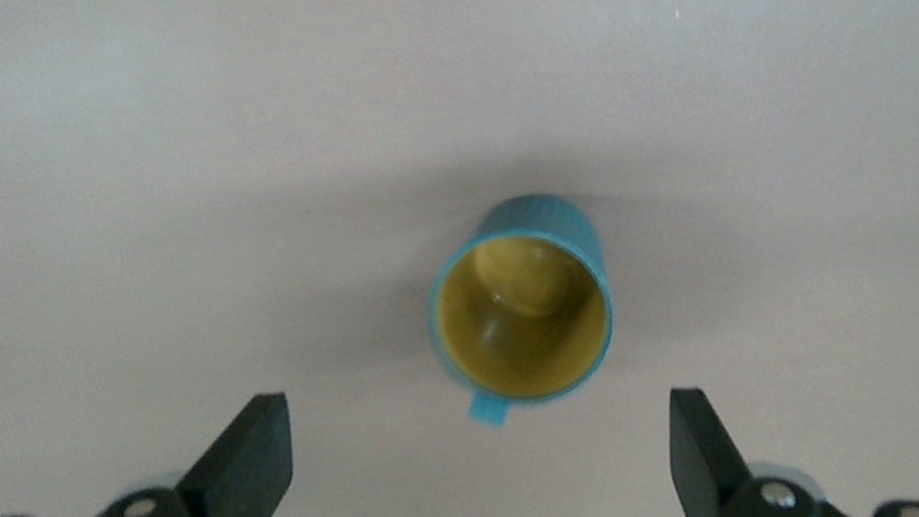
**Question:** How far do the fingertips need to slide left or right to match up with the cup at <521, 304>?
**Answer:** Right 1.2 cm

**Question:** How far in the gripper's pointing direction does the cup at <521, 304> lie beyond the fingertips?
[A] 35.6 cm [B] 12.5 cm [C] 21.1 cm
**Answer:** C

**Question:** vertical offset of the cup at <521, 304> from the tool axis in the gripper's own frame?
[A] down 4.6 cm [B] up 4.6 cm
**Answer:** A

